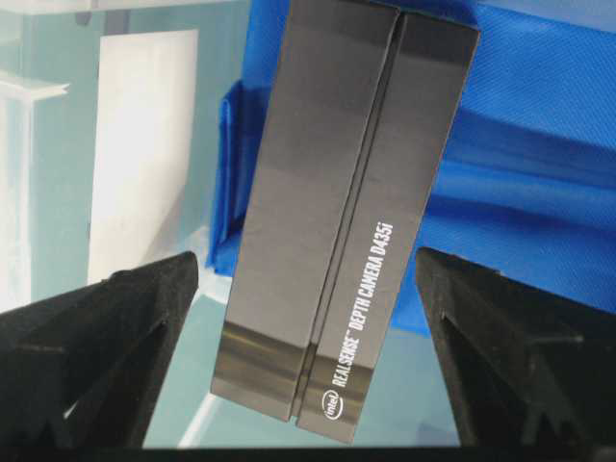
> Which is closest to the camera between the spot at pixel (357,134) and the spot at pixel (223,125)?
the spot at pixel (357,134)
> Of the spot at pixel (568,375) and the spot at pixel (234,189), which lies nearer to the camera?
the spot at pixel (568,375)
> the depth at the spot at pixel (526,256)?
25.9 centimeters
